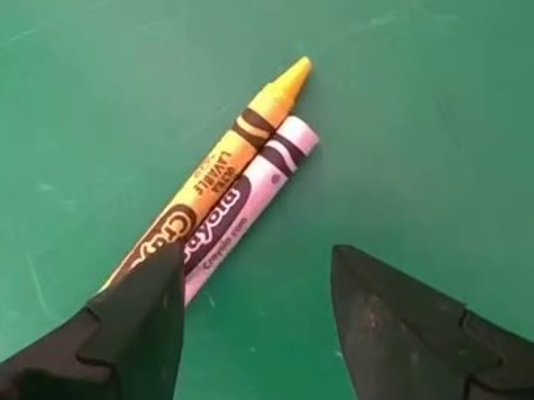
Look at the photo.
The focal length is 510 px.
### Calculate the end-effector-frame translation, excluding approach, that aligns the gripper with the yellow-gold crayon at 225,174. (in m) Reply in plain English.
The in-plane displacement between the gripper axis and the yellow-gold crayon at 225,174 amounts to 0.008 metres to the left and 0.018 metres up.

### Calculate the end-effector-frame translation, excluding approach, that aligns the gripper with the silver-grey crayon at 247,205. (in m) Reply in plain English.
The in-plane displacement between the gripper axis and the silver-grey crayon at 247,205 amounts to 0.003 metres to the left and 0.011 metres up.

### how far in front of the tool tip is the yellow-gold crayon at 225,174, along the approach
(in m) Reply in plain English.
In the pointing direction, the distance still to close between the jaws and the yellow-gold crayon at 225,174 is 0.010 metres.

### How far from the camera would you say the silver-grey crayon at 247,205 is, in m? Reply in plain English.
The camera's distance to the silver-grey crayon at 247,205 comes out to 0.112 metres.

